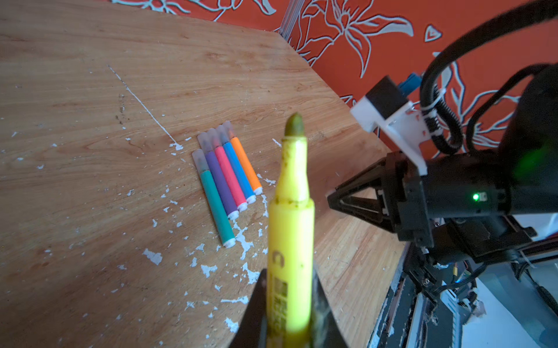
Need depth of pixel (206, 302) from the camera. (Unit: inches)
=> 7.7 inches
Which is at less depth: pixel (312, 305) or pixel (115, 252)?
=> pixel (312, 305)
Given pixel (450, 267) and pixel (503, 268), return the one farther from the camera.
=> pixel (503, 268)
Compute the norm of the vector from pixel (81, 100) to pixel (312, 305). (Unit: inches)
=> 14.0 inches
Checking: how far is pixel (514, 281) from my camera right now in inches?
=> 19.4 inches
Estimate the distance that separates pixel (115, 252) and pixel (514, 281). (Unit: inches)
=> 32.6 inches
Could you estimate how far pixel (81, 100) is from the camera in inches?
=> 10.0 inches
